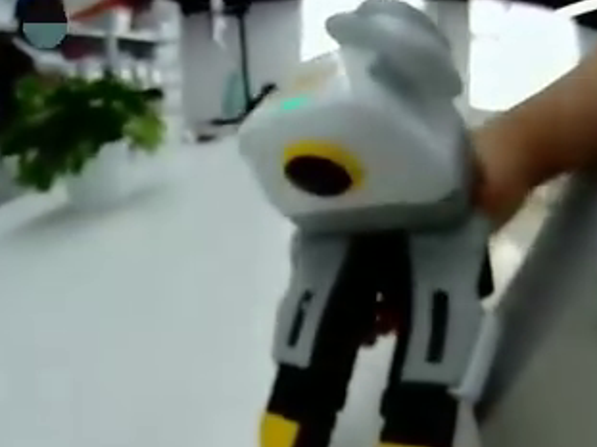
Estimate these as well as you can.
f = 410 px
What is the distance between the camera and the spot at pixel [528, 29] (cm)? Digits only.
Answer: 427.5
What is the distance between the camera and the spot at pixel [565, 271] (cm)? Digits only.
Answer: 21.1
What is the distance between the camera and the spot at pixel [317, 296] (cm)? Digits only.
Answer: 16.8
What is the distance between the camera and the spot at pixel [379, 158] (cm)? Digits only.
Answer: 12.5
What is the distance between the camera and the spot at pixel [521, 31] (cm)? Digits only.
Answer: 431.4
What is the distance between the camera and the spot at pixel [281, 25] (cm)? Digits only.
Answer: 495.8
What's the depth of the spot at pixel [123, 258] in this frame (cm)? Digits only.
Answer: 47.3
